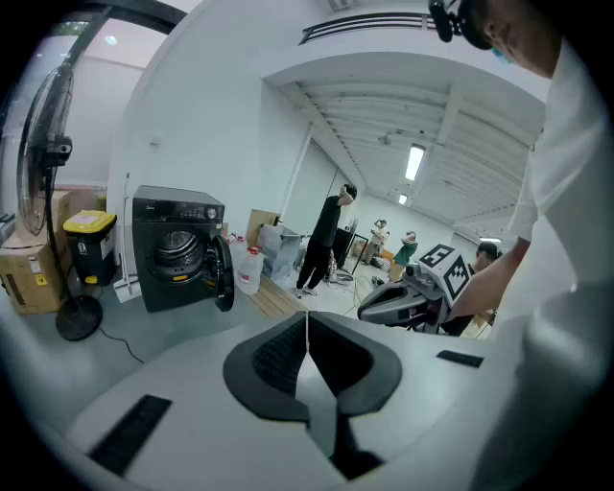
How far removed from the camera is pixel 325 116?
1999mm

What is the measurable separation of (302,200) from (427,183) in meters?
2.892

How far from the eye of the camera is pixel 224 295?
2.251ft

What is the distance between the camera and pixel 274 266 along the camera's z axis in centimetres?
209.3

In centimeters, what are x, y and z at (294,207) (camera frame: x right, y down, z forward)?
(-25.9, -76.3, 290.2)

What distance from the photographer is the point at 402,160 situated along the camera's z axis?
91.62 inches

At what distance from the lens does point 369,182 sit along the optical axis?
4.621 metres

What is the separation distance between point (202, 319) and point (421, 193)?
16.302 feet

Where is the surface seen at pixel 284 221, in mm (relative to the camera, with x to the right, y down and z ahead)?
(-442, -472, 2829)

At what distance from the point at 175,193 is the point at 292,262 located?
1919 millimetres

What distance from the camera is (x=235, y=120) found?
1.205m

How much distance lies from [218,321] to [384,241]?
493.7 centimetres

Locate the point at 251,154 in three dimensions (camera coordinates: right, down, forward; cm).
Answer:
(-68.9, -113.3, 158.5)

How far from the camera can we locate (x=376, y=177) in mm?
3899

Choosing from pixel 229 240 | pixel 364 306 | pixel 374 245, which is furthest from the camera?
pixel 374 245

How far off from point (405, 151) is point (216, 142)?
287.4 centimetres

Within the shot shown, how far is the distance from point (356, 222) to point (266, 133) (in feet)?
8.657

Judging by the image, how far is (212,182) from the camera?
136.8 cm

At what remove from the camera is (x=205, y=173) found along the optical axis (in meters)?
1.261

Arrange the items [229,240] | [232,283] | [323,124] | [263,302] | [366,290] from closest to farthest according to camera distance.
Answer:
[232,283]
[229,240]
[263,302]
[323,124]
[366,290]

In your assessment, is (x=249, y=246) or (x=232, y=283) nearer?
(x=232, y=283)

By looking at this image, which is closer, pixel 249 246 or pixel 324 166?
pixel 249 246

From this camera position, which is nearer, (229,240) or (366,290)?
(229,240)
